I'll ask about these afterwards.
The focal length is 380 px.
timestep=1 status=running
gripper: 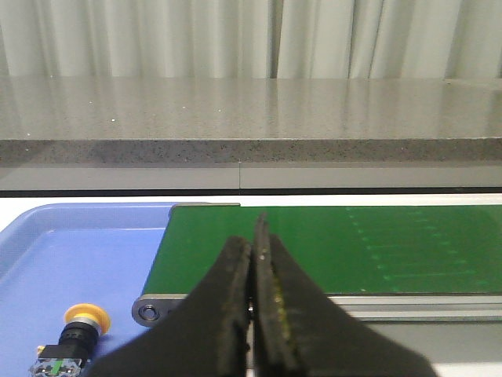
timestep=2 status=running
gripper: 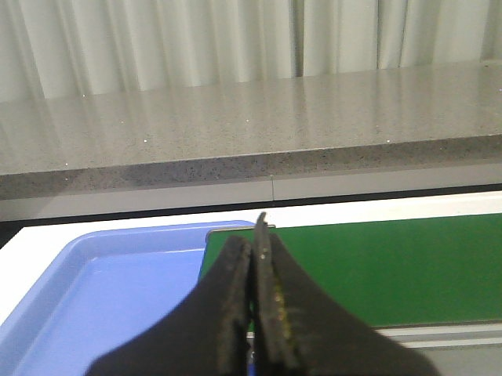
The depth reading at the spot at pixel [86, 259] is 51.3 centimetres.
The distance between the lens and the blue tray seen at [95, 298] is 45.1 centimetres.
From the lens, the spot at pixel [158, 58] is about 112.7 centimetres away.
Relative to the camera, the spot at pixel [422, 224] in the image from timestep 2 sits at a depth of 41.4 centimetres.
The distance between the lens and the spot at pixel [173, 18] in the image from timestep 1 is 107.8 centimetres.
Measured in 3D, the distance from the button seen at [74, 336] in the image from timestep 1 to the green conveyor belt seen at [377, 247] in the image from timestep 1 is 27.0 centimetres.
